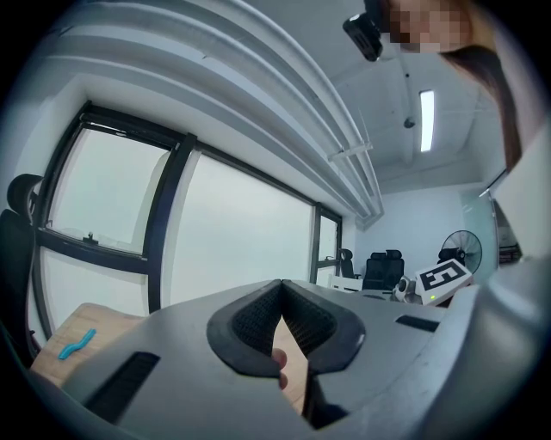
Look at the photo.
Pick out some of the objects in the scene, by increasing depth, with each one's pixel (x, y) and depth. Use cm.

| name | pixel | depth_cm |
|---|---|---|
| black office chair | [346, 255] | 144.9 |
| black office chair | [374, 278] | 196.8 |

